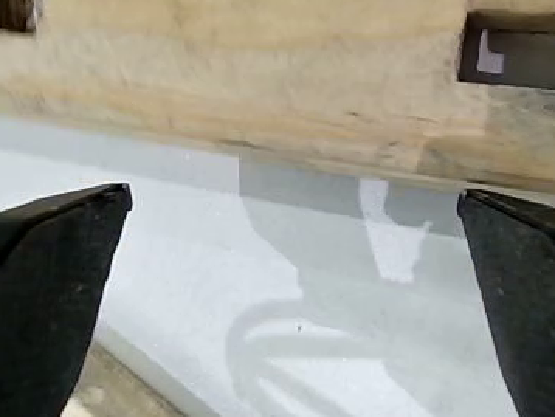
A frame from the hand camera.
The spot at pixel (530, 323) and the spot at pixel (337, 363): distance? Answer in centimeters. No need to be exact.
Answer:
7 cm
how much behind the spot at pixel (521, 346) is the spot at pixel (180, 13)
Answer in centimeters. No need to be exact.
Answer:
4 cm
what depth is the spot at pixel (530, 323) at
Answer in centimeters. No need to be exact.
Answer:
7 cm
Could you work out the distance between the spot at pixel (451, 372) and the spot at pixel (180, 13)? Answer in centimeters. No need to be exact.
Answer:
11 cm
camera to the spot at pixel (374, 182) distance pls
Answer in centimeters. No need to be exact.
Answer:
12 cm
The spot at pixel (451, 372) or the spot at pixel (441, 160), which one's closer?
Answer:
the spot at pixel (441, 160)
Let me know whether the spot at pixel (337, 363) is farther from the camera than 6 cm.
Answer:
yep
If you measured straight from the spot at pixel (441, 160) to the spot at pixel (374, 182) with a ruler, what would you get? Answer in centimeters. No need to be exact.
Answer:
3 cm
